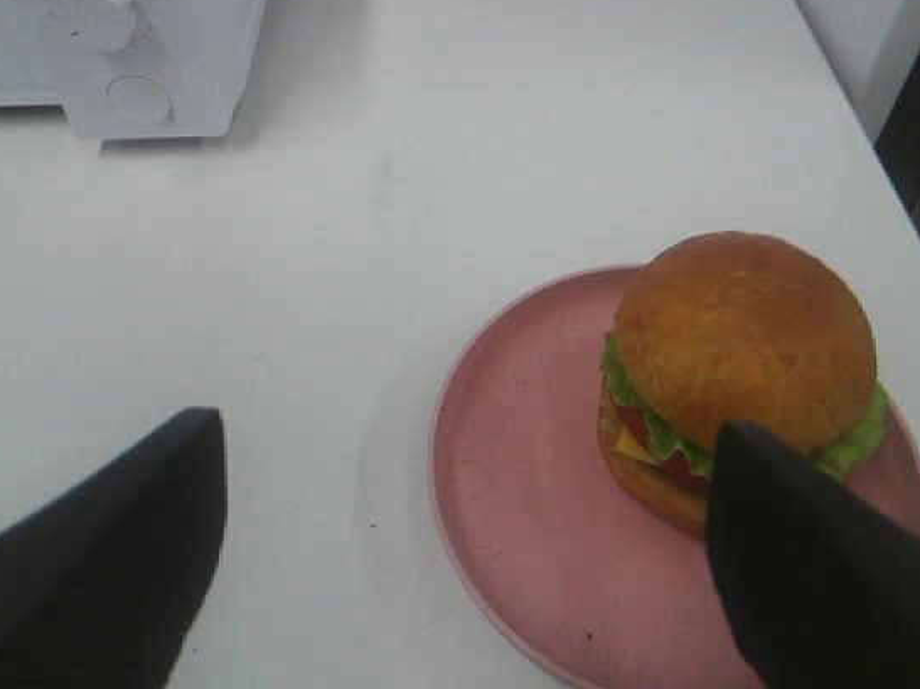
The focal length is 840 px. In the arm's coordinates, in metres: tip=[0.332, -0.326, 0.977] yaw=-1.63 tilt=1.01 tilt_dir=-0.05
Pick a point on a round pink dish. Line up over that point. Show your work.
Round pink dish: at (526, 469)
Where the gripper would land: below the picture
Offset right in the picture ≈ 0.027 m
Offset up in the picture ≈ 0.100 m
Picture right, in the arm's axes = (cos(yaw), sin(yaw)) = (cos(-1.63), sin(-1.63)) = (-0.059, -0.998)
Picture up, in the arm's axes = (-sin(yaw), cos(yaw)) = (0.998, -0.059)
Move = offset right · picture right + offset up · picture up = 0.027 · (-0.059, -0.998) + 0.100 · (0.998, -0.059) = (0.098, -0.033) m
New position = tip + move = (0.332, -0.326) + (0.098, -0.033) = (0.430, -0.359) m
Distance to move = √(0.098² + (-0.033)²) = 0.103 m
Lined up already (within 0.02 m)? 0.103 ≥ 0.02, so no
